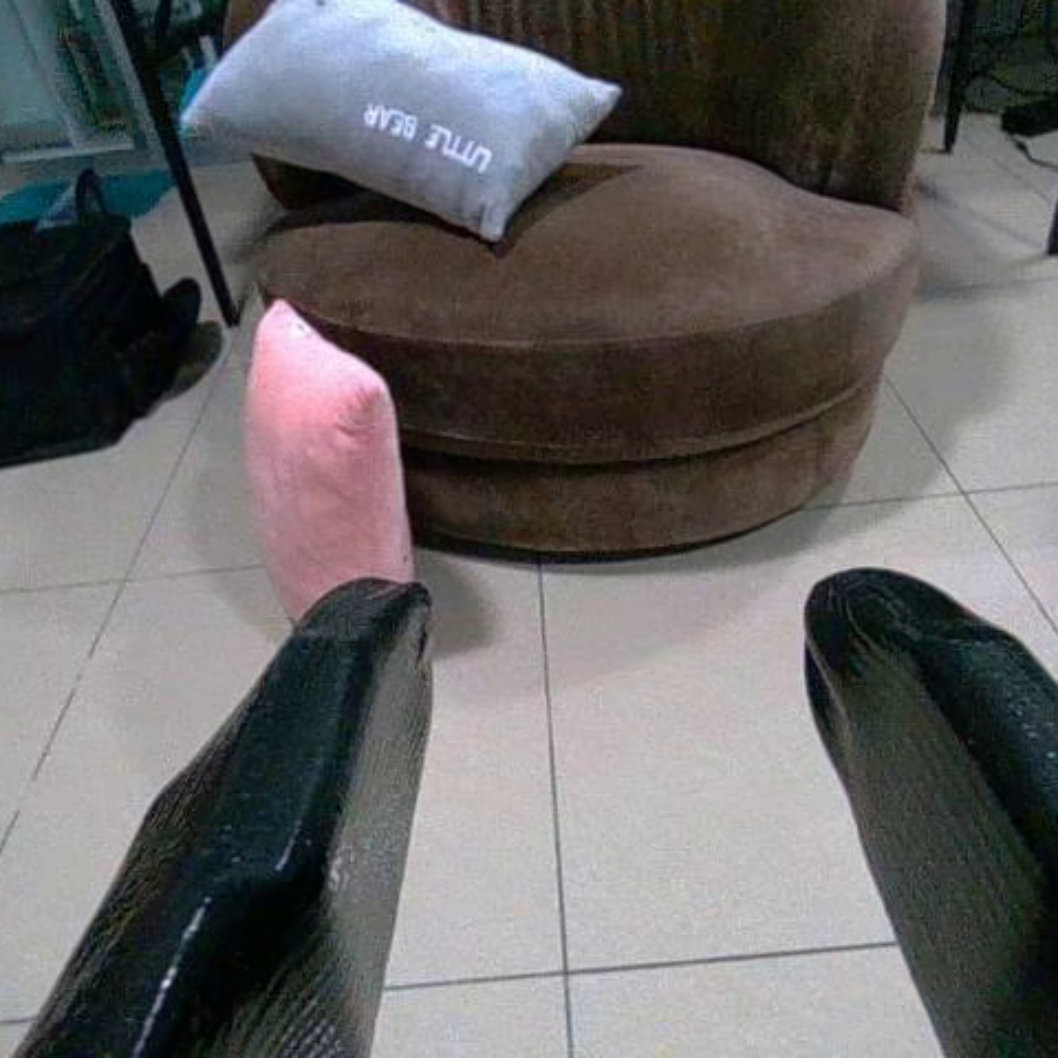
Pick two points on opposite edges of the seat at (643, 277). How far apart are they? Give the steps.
Actual span ≈ 73.2 cm
Edge pixels: (261, 277), (915, 277)
Span in the image = 915 - 261 = 654 px
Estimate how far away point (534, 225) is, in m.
0.932
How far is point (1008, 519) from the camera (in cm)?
109.2
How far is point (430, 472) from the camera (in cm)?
104.2
